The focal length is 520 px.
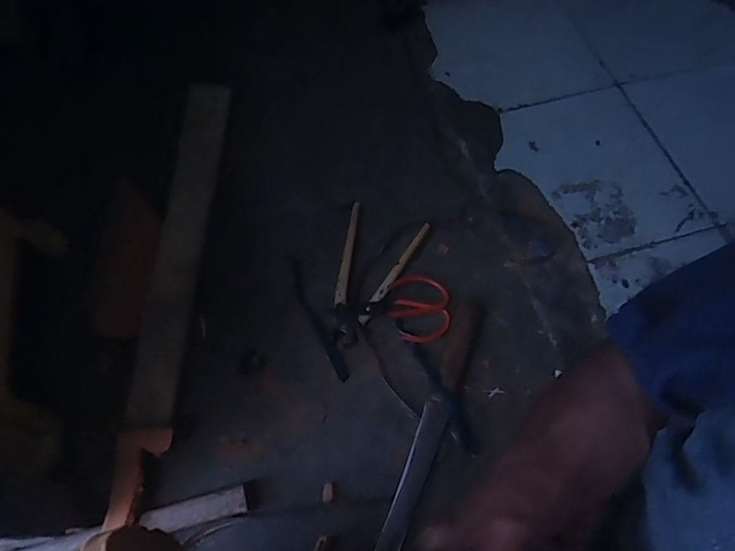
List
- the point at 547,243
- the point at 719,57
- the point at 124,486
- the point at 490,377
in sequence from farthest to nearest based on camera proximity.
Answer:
the point at 719,57
the point at 547,243
the point at 490,377
the point at 124,486

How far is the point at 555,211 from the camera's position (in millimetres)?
756

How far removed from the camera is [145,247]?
0.736 meters

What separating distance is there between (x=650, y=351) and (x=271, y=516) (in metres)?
0.469

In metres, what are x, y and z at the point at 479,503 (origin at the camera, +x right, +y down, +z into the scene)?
(0.067, 0.135, 0.311)

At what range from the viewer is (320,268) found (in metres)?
0.722

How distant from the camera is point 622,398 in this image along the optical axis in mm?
351

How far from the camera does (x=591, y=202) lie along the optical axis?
753 mm

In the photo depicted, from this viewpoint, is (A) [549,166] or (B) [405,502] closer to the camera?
(B) [405,502]

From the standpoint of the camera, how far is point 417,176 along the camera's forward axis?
2.659ft

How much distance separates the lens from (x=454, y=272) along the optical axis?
0.728 meters

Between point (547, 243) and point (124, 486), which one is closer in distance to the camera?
point (124, 486)

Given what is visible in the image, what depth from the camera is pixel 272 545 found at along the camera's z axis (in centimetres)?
58.8

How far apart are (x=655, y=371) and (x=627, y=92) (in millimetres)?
704

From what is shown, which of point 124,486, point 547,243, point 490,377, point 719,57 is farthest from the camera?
point 719,57

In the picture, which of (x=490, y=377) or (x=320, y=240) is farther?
(x=320, y=240)

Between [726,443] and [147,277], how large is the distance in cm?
67.7

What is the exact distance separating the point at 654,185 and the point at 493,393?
15.44 inches

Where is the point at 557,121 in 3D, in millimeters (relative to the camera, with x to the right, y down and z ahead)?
(294, -237, 810)

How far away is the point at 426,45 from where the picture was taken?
35.75 inches

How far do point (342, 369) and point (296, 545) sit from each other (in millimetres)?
207

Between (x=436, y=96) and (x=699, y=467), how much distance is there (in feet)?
2.356

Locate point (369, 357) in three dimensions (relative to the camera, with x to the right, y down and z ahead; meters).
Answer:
(0.003, 0.105, 0.672)
